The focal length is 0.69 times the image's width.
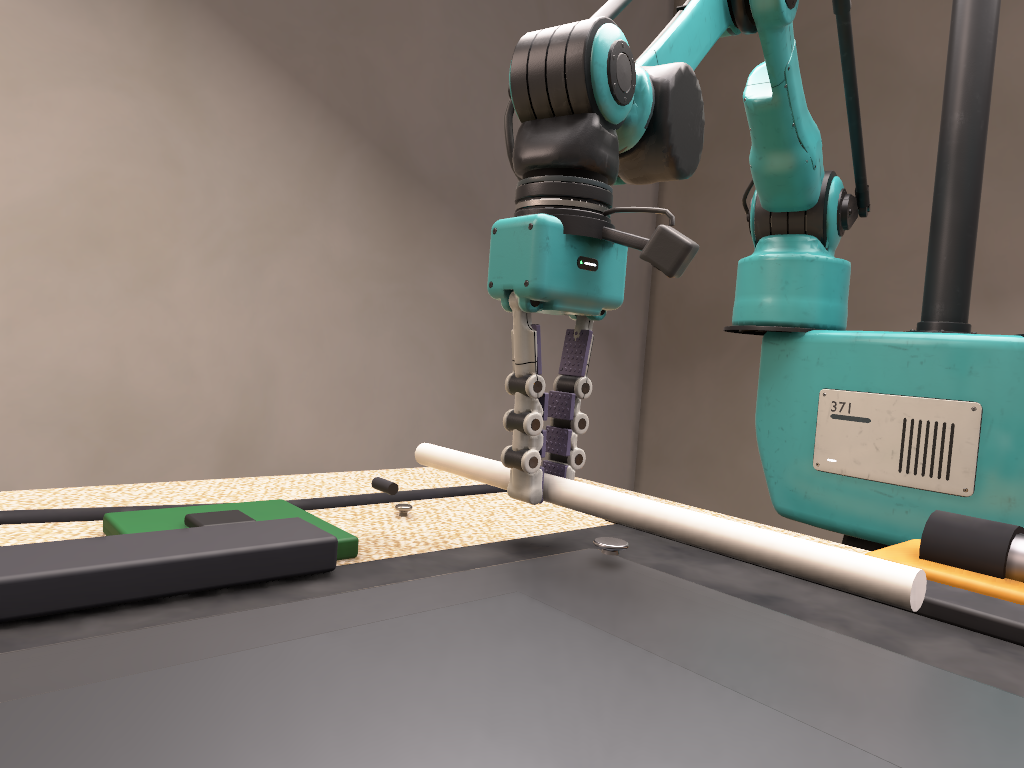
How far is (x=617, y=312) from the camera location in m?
2.746

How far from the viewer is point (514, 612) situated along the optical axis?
271 mm

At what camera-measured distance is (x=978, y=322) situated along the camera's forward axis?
1.987m

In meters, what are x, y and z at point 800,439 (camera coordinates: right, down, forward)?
(0.371, 0.071, 0.914)

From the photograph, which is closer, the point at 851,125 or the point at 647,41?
the point at 851,125

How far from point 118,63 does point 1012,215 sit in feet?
7.487

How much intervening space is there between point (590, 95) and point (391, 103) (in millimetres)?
1778

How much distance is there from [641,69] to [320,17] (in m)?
1.702

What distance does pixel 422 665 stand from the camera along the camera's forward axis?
0.220m

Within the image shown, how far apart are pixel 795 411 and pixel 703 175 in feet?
6.494

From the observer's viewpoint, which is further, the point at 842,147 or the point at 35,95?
the point at 842,147

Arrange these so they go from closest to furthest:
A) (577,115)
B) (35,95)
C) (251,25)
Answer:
1. (577,115)
2. (35,95)
3. (251,25)

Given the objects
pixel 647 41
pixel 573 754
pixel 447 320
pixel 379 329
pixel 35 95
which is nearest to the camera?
pixel 573 754

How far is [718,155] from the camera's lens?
264.0cm

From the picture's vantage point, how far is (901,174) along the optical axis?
2152mm

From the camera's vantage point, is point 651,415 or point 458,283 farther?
point 651,415

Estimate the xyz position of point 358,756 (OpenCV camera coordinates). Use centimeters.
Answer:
(-3.6, 8.9, 16.9)

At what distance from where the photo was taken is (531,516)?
698 millimetres

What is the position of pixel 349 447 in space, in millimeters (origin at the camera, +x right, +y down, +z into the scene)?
(-467, 183, 2046)

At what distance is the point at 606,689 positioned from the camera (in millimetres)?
213

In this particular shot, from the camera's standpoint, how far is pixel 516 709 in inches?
7.76

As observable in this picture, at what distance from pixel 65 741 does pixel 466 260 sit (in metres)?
2.148

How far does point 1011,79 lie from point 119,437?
2.488 m
